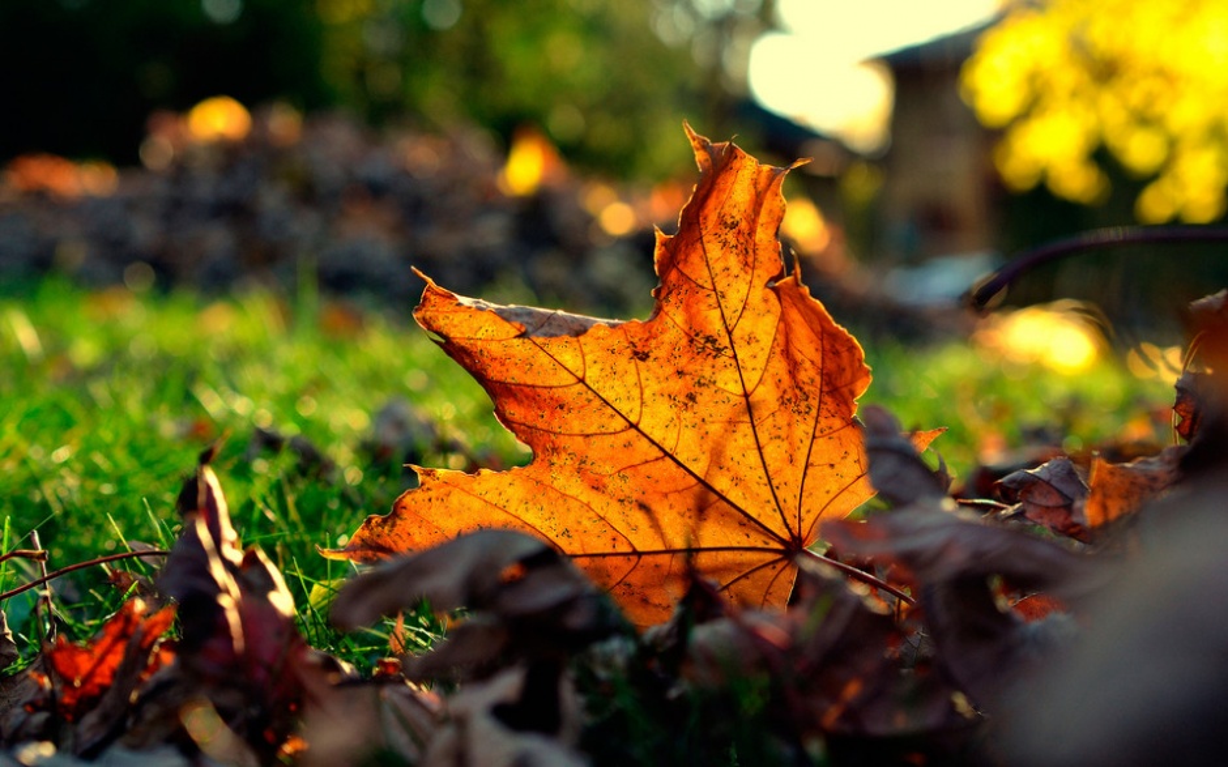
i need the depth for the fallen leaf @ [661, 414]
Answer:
33.2cm
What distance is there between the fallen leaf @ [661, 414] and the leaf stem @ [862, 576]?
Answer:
4.9cm
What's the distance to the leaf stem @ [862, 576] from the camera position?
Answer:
32.5cm
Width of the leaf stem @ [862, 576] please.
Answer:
0.2cm
